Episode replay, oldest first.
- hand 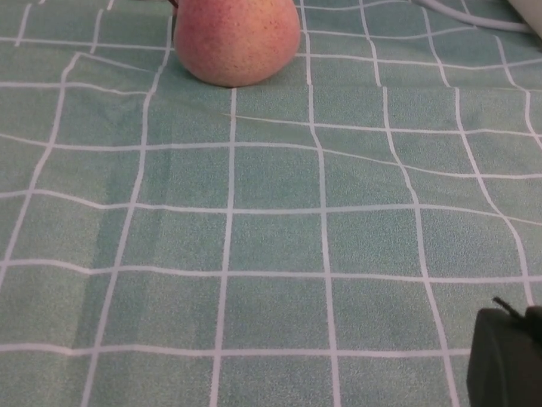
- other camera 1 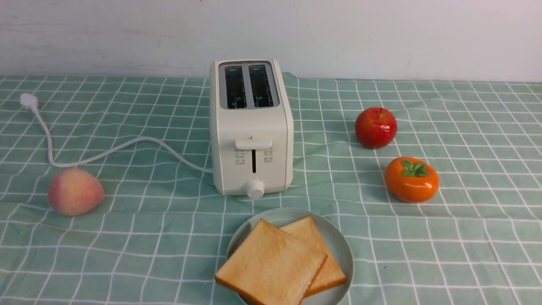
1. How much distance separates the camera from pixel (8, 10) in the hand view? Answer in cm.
37.9 cm
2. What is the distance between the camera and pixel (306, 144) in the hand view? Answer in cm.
30.3 cm
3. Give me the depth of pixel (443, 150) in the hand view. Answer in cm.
31.7 cm
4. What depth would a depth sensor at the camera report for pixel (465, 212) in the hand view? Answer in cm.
27.7 cm
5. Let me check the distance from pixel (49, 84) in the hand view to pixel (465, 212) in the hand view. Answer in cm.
24.2 cm
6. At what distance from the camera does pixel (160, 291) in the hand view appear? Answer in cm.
23.5 cm
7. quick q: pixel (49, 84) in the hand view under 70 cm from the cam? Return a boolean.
true
